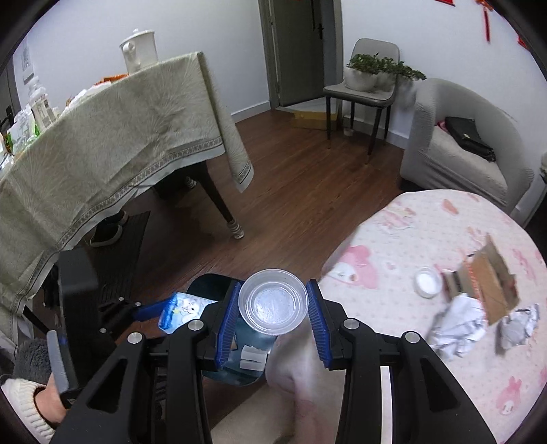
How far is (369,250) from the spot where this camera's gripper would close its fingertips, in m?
0.112

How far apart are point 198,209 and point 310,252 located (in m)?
0.619

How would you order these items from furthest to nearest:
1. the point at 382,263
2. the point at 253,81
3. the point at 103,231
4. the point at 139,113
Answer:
the point at 253,81 → the point at 103,231 → the point at 139,113 → the point at 382,263

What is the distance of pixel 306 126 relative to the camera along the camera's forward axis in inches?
62.85

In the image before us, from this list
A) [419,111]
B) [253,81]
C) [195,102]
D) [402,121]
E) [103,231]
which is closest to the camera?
[195,102]

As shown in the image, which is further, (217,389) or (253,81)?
(253,81)

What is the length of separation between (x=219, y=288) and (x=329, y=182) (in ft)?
2.743

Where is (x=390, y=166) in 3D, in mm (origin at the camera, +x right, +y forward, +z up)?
(761, 1158, 410)

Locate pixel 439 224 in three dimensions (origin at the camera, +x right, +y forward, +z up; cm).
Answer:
(20.6, 19.9, 0.8)

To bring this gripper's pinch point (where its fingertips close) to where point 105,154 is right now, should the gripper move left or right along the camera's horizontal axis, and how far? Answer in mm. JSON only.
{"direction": "left", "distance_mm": 362}

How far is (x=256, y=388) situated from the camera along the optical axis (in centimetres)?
50.0

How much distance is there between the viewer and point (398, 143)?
4.305 feet

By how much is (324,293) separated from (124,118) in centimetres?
48.7

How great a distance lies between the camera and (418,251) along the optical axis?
18.1 centimetres

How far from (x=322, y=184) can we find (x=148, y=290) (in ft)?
3.246

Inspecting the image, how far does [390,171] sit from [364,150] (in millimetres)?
284

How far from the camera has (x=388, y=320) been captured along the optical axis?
0.469ft

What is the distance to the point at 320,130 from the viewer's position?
1.564 meters

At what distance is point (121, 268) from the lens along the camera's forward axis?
0.828 metres

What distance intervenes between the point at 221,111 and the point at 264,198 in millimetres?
615

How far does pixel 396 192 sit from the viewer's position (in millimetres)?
996

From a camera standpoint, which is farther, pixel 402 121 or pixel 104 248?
pixel 402 121

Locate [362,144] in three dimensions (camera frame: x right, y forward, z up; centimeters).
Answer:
(67.1, 137.1, 64.2)

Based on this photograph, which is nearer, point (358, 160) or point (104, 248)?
point (104, 248)

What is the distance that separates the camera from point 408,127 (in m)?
1.177

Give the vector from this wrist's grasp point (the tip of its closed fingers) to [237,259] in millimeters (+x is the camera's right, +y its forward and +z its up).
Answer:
(-142, 694, -79)

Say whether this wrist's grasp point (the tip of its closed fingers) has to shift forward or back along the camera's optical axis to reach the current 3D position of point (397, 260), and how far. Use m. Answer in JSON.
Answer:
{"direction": "forward", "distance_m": 0.049}
